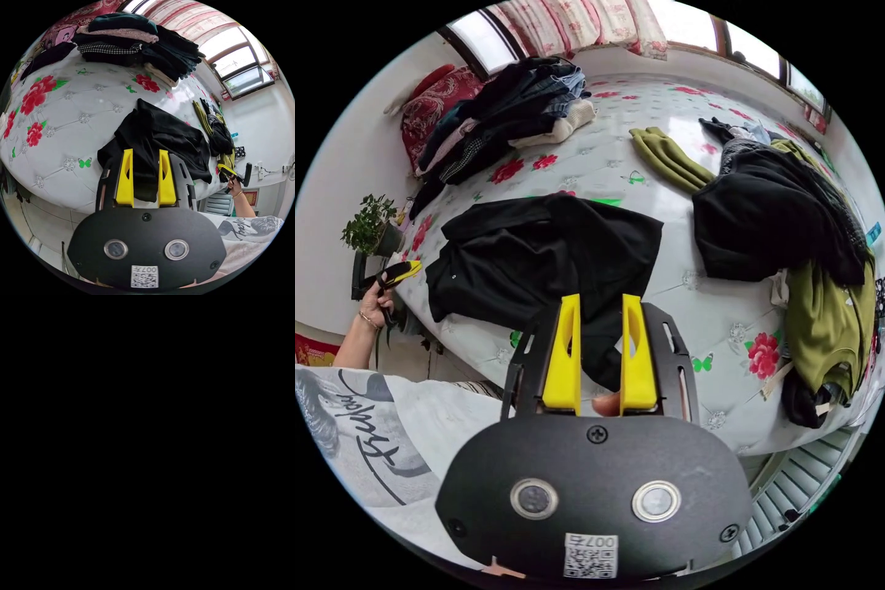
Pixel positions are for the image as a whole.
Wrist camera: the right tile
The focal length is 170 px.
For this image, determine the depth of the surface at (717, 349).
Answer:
26 cm.
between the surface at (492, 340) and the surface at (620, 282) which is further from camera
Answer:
The surface at (492, 340).
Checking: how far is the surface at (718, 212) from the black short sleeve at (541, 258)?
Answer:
38 cm.
